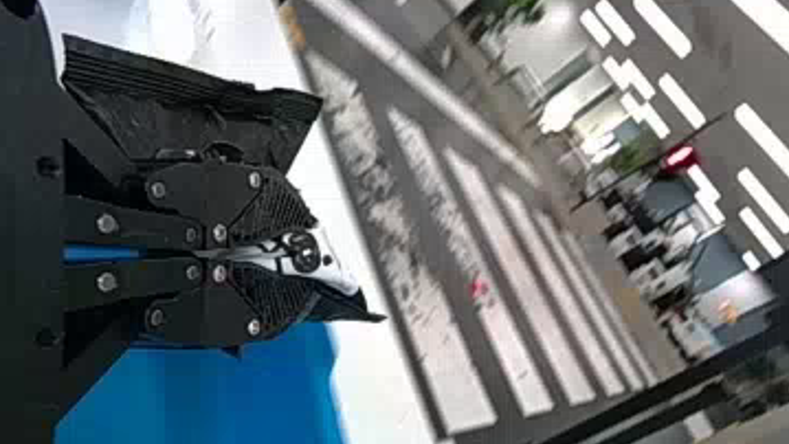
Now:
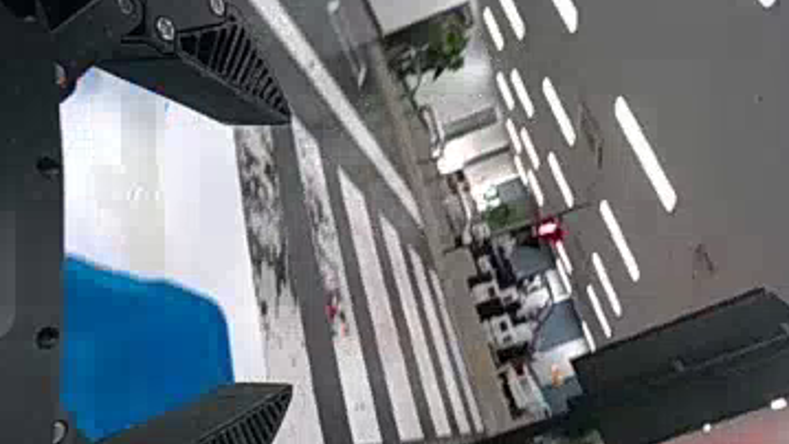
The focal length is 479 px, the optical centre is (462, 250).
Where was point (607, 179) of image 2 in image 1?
[740, 77]
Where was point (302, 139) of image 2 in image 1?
[403, 128]
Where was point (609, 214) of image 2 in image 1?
[752, 117]
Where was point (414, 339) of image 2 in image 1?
[562, 302]
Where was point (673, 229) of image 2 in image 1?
out of view
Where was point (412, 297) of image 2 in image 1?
[550, 260]
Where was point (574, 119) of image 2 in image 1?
[684, 25]
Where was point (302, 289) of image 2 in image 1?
[437, 268]
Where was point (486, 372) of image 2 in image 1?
[646, 324]
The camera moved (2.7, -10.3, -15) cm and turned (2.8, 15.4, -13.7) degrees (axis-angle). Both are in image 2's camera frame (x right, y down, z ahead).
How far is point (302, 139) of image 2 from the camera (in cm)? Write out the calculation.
Same point in image 1: (403, 128)
Lens distortion: small
Without the rotation = (403, 128) rotated by (-2.8, -15.4, 13.7) degrees = (298, 119)
Shift in y = 119 - 139 = -20 px
Pixels from centre = 119 - 250 = -131 px
Depth = (focal length * move down - pixels from centre * move ahead) / shift = (479 * (-10.3) - (-131) * (-15)) / (-20) = (-4933.7 - 1965) / (-20) = -6898.7 / (-20) = 344.9 cm
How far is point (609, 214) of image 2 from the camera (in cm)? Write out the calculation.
Same point in image 1: (752, 117)
Lens distortion: small
Without the rotation = (752, 117) rotated by (-2.8, -15.4, 13.7) degrees = (614, 205)
Shift in y = 205 - 214 = -9 px, too small to triangulate
Depth: about 704.5 cm
